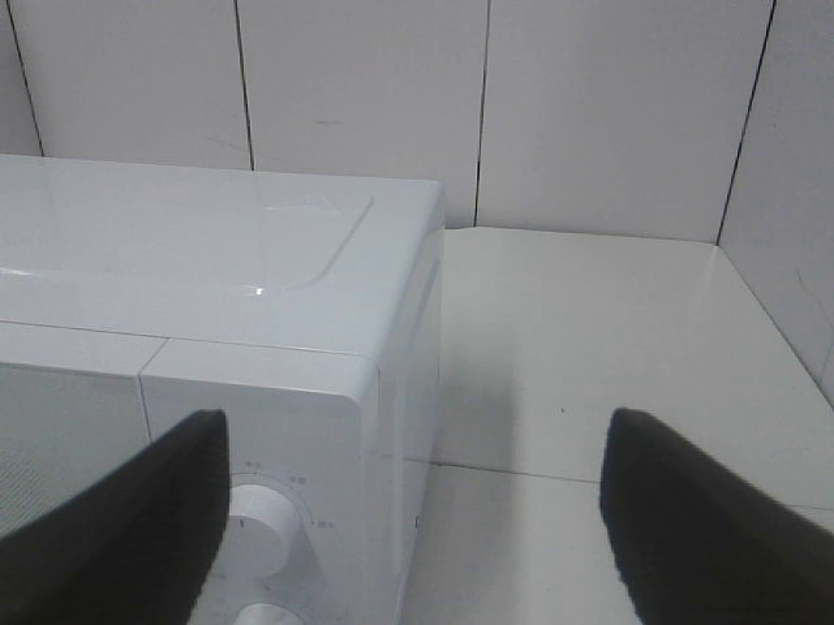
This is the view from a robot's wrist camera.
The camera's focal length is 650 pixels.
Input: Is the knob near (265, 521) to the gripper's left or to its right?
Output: Left
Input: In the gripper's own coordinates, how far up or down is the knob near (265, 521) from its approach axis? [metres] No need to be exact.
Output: Down: 0.12 m
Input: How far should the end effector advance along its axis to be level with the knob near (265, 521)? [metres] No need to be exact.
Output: 0.12 m
